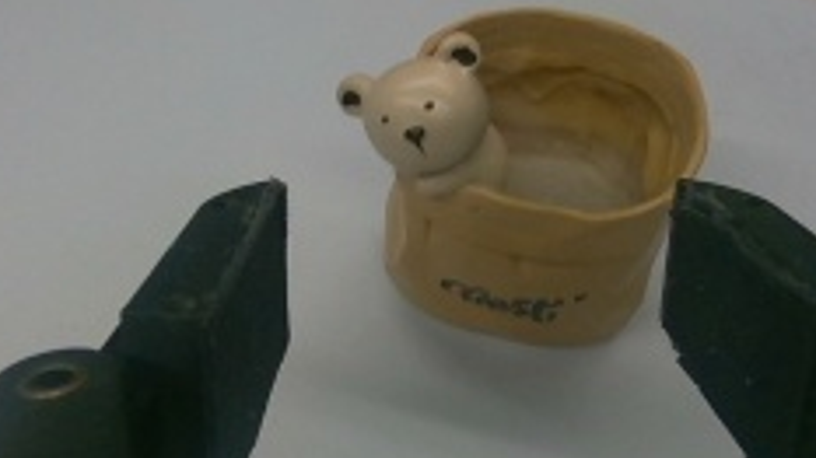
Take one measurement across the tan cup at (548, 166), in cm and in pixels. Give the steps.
True size ≈ 9.1 cm
Edges: (507, 334), (586, 18)
Size in the image = √((586 − 507)² + (334 − 18)²) = 326 px
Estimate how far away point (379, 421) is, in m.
0.22
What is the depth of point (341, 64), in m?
0.31
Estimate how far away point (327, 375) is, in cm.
23.2
